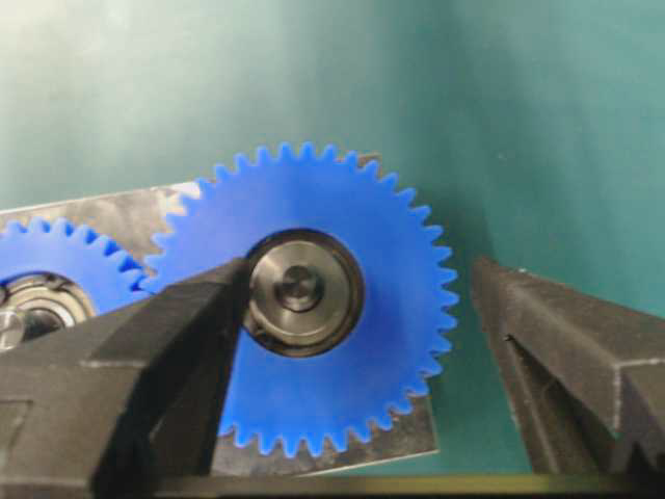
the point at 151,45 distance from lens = 26.7 centimeters
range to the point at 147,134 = 25.8 centimeters
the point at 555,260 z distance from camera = 25.1 centimeters
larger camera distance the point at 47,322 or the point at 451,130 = The point at 451,130
